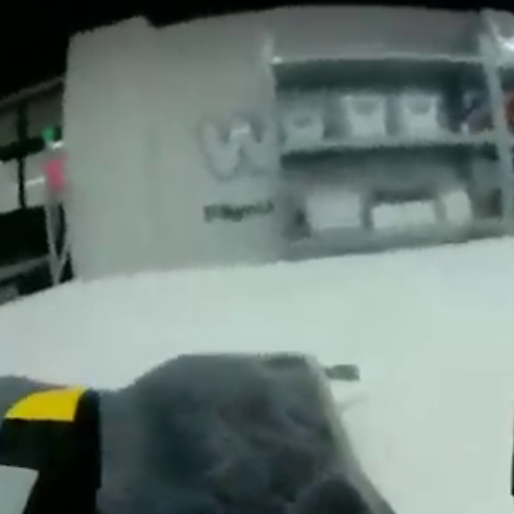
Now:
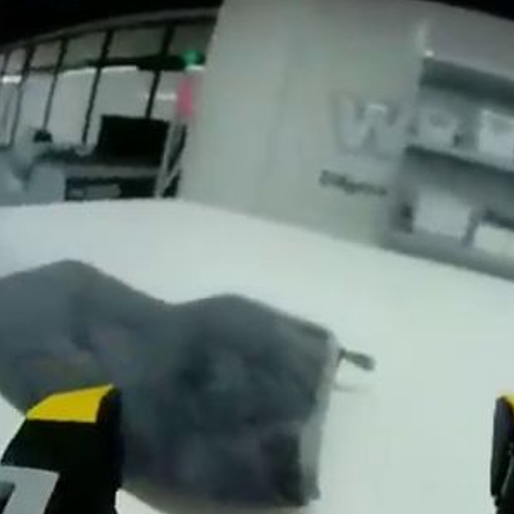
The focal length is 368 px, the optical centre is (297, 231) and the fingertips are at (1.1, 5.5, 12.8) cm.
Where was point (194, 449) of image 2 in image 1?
out of view
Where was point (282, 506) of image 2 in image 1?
out of view
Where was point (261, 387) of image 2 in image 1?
[267, 445]
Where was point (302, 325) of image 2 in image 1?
[271, 359]
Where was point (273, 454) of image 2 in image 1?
[329, 513]
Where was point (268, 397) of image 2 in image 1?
[284, 452]
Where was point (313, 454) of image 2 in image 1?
[371, 489]
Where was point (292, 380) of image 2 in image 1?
[295, 422]
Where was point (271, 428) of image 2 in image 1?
[310, 486]
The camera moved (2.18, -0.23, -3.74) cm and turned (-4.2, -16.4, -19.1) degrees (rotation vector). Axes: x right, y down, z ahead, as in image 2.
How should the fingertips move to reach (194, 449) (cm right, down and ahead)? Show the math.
Match in image 1: out of view, so can't triangulate
Depth by eye ≈ 15.4 cm
Right of the camera ≈ -5.2 cm
Down from the camera ≈ 10.8 cm
Offset = (right, down, depth) − fingertips = (-5.2, 10.8, 15.4) − (1.1, 5.5, 12.8) = (-6.3, 5.3, 2.6) cm
Is that point where the fingertips would close? no
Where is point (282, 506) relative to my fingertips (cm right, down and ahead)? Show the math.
Match in image 1: out of view, so can't triangulate
Depth by eye ≈ 13.8 cm
Right of the camera ≈ -0.7 cm
Down from the camera ≈ 13.0 cm
Offset = (right, down, depth) − fingertips = (-0.7, 13.0, 13.8) − (1.1, 5.5, 12.8) = (-1.8, 7.5, 1.0) cm
Is that point where the fingertips would close? no
